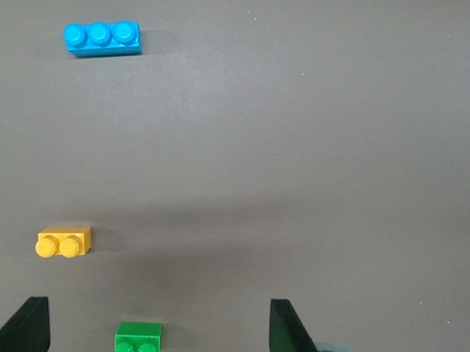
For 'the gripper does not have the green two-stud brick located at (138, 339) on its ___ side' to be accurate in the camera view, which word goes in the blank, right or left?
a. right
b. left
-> a. right
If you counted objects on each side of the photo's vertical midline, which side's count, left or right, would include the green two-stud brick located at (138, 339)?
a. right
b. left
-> b. left
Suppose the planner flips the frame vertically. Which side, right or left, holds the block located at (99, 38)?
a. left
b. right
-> a. left
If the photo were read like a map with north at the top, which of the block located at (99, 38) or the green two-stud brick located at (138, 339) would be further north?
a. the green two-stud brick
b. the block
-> b. the block
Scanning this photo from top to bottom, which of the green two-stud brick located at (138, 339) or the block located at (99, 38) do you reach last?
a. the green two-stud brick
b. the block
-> a. the green two-stud brick
